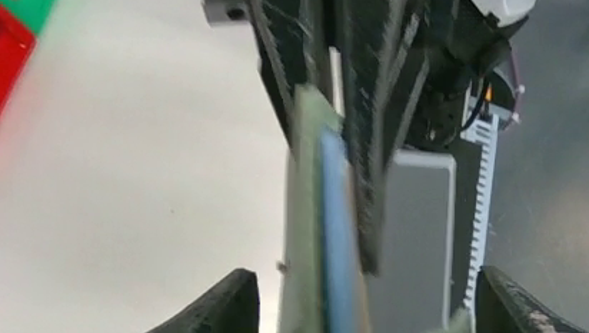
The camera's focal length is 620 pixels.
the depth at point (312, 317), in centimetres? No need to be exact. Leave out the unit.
10

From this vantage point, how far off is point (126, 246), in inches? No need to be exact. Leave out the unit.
21

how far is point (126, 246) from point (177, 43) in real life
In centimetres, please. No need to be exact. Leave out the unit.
22

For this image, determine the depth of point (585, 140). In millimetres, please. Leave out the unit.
718

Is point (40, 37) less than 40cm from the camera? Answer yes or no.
no

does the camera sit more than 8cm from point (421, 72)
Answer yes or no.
yes

